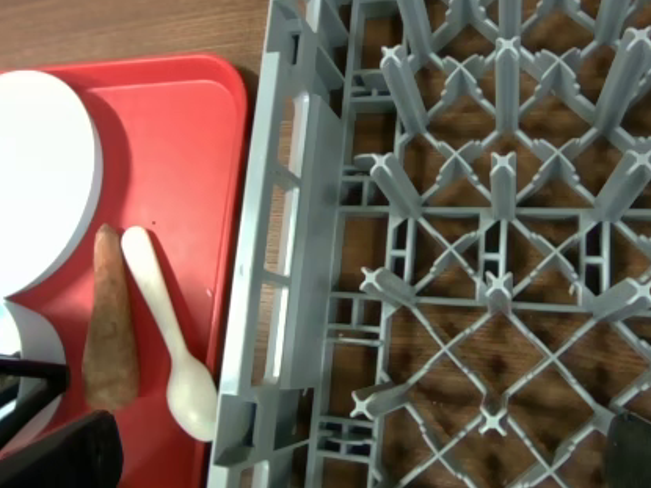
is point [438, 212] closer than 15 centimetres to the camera no
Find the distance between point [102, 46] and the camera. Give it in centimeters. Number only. 43.0
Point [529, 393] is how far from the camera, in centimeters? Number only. 26.5
